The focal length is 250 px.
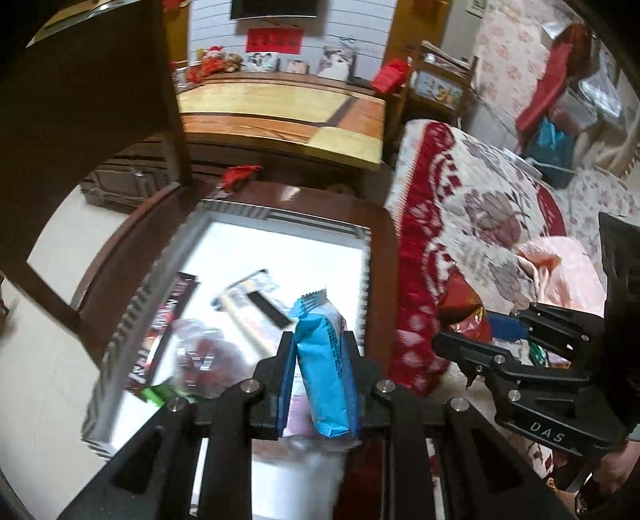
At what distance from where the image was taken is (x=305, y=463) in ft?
0.53

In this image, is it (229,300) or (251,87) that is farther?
(251,87)

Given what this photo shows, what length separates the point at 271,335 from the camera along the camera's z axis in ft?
0.63

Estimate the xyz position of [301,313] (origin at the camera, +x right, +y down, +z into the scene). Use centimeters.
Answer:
(-0.7, 1.7, 11.0)

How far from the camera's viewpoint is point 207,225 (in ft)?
1.02

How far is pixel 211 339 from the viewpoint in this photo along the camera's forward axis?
0.18 meters

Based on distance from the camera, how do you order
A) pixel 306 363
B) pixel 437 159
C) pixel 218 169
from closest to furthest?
pixel 306 363 → pixel 437 159 → pixel 218 169

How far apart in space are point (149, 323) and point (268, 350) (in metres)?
0.14

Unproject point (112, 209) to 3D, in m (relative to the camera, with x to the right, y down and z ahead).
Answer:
(-1.020, -0.333, 0.878)

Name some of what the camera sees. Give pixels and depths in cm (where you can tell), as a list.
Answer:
- wooden table [279, 107]: 63.3 cm
- blue snack packet [325, 384]: 10.9 cm
- dark wooden seat [371, 223]
- striped box [279, 211]: 29.4 cm

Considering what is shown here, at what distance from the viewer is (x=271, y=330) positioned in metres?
0.20

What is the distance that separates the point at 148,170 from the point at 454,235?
915mm

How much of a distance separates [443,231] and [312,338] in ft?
1.23

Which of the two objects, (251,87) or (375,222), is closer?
(375,222)

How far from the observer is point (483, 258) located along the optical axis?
0.37 metres

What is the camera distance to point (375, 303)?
0.894 feet

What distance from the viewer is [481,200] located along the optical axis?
1.373 ft

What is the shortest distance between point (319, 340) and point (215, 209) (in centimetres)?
26.7
